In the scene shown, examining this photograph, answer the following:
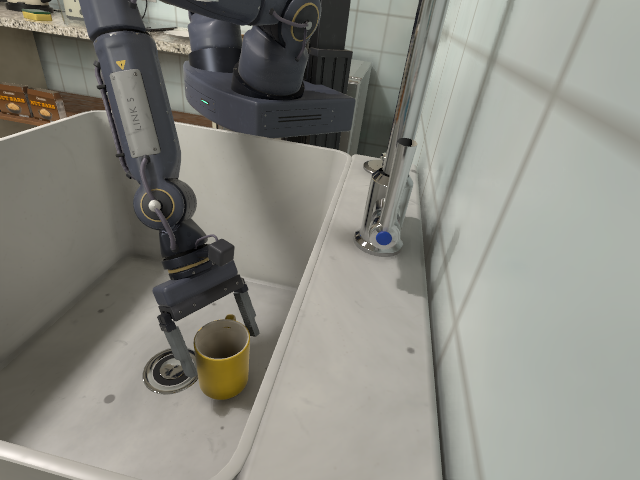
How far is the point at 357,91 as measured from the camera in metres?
1.350

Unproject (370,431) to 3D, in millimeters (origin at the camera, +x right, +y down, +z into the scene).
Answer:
(31, 116, 226)

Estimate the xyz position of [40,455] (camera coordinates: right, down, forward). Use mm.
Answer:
(-146, 113, 195)

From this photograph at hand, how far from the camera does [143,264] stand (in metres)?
0.813

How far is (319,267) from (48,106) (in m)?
1.924

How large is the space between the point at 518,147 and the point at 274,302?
61.6 cm

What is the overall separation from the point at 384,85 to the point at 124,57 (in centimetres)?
161.2

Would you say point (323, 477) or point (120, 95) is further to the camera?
point (120, 95)

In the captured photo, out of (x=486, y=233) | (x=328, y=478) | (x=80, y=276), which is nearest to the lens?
(x=328, y=478)

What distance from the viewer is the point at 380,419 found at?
0.765 ft

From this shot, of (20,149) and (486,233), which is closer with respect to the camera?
(486,233)

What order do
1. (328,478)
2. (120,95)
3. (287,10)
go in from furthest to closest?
(287,10) > (120,95) > (328,478)

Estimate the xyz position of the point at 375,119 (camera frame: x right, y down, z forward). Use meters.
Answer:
(0.291, -0.631, 1.951)

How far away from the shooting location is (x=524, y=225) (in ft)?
0.584

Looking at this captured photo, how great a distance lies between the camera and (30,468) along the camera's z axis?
0.192m

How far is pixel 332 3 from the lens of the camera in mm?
904

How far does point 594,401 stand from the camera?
0.108 m

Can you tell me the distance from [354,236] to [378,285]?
0.076 meters

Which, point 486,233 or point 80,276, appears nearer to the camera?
point 486,233

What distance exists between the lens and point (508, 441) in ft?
0.501

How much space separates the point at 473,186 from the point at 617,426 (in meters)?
0.204

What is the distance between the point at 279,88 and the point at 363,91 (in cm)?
92.6

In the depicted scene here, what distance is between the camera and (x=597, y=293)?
116 mm
